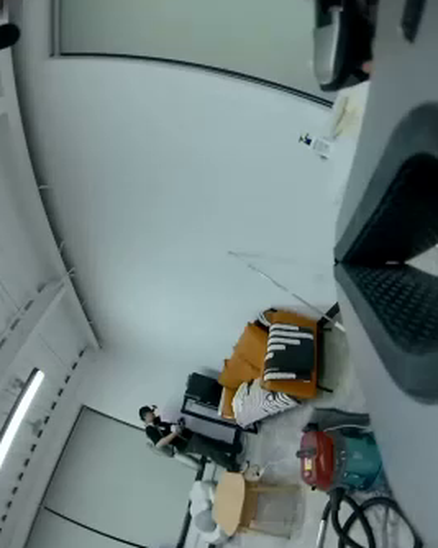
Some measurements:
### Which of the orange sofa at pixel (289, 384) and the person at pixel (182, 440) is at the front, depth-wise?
The closer one is the orange sofa.

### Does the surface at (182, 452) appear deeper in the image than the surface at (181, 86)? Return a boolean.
True

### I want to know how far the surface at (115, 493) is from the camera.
Approximately 9 feet.

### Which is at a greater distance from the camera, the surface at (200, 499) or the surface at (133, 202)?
I'd go with the surface at (200, 499).

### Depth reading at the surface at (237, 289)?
Estimated at 7 feet.

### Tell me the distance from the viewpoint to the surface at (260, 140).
Roughly 4 feet.

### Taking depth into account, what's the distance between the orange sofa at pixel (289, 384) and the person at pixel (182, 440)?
Just about 7 feet.

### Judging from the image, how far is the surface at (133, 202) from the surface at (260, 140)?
Just about 3 feet.

